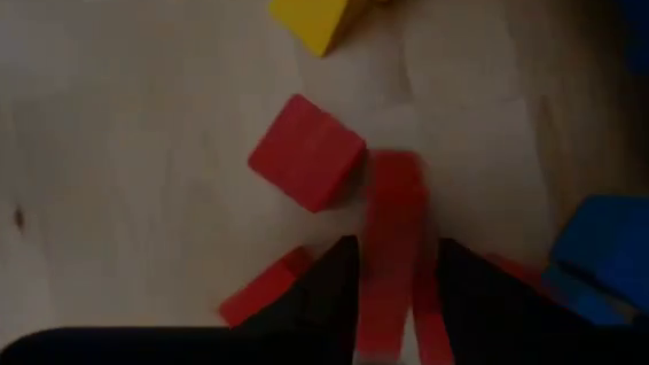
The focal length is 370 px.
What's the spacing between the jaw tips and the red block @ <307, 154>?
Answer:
From the fingertips, the distance to the red block @ <307, 154> comes to 4.7 centimetres.
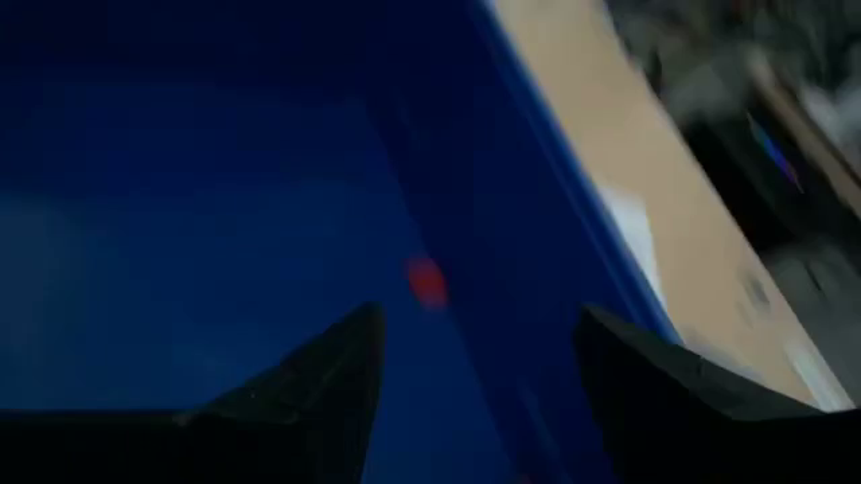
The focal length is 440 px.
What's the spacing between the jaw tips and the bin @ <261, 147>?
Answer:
From the fingertips, the distance to the bin @ <261, 147> comes to 37.9 centimetres.
